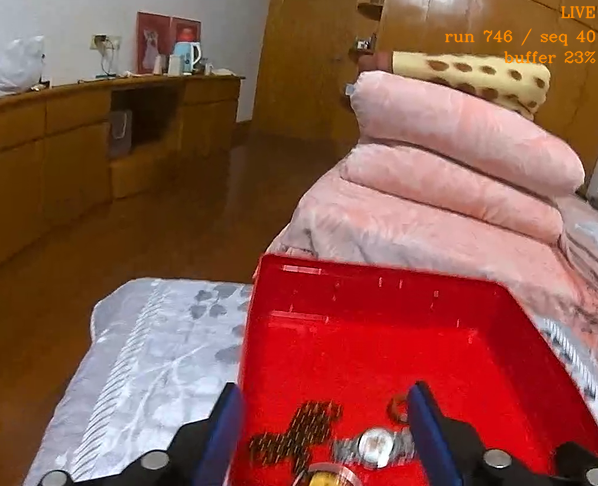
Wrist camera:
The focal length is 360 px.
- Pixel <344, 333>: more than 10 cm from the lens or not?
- Yep.
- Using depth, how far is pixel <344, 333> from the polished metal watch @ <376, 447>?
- Around 13.5 cm.
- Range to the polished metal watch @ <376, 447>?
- Around 21.1 cm.
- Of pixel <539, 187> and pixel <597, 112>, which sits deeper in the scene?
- Pixel <597, 112>.
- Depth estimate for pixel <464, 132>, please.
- Around 78.8 cm.
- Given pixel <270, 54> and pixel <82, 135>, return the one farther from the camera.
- Pixel <270, 54>.
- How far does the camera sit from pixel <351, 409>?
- Around 25.7 cm.
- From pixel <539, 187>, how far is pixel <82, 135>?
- Around 169.1 cm.
